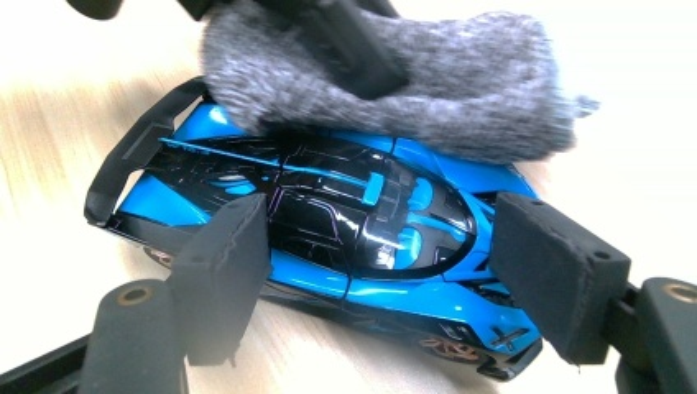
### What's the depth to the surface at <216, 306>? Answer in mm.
Somewhere near 63 millimeters.

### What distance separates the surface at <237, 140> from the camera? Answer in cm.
I'd estimate 12.5 centimeters.

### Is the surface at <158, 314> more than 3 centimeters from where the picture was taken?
Yes.

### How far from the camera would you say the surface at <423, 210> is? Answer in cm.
That's 11.0 centimeters.

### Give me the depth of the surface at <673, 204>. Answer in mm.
The camera is 135 millimeters from the surface at <673, 204>.

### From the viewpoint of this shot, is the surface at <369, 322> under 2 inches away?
No.

